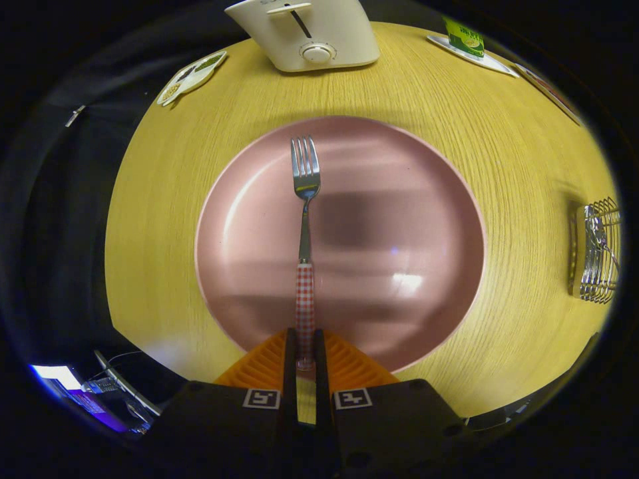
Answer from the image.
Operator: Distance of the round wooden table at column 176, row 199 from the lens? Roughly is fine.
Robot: About 21 centimetres.
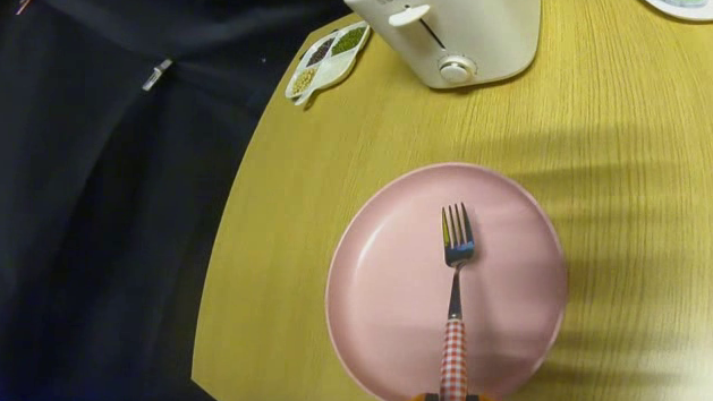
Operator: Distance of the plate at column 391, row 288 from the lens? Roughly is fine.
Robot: About 30 centimetres.
